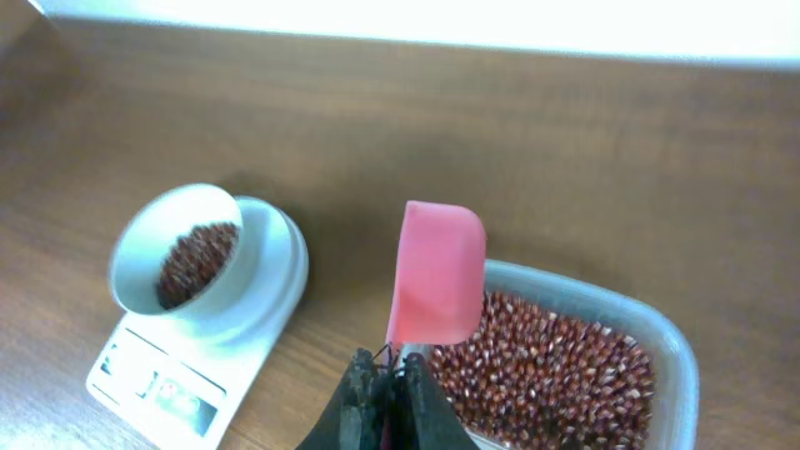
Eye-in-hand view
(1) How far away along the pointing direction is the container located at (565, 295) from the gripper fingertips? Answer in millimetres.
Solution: 148 millimetres
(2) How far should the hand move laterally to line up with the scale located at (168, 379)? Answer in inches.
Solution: left by 7.8 inches
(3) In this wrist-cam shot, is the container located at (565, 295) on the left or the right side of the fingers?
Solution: right
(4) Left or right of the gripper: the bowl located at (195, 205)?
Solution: left
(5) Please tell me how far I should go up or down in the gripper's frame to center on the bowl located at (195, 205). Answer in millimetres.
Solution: down by 67 millimetres
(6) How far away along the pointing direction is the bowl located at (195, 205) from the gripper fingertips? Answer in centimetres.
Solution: 27.2 centimetres
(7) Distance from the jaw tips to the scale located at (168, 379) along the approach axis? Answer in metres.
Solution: 0.187 metres
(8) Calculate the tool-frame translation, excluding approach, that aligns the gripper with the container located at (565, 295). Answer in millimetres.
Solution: right by 109 millimetres, then down by 80 millimetres
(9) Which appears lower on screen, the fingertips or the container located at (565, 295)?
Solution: the fingertips
